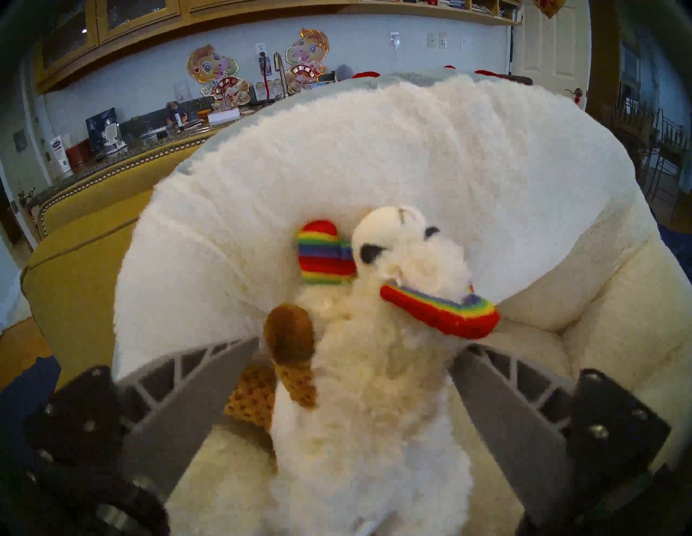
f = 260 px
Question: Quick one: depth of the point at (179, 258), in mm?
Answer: about 124 mm

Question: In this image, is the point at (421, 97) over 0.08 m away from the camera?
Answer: yes

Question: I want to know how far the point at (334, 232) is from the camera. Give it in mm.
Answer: about 127 mm

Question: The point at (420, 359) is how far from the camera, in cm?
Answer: about 10.0 cm

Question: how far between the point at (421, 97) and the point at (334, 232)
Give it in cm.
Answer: about 8.8 cm

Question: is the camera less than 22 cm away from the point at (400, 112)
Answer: yes

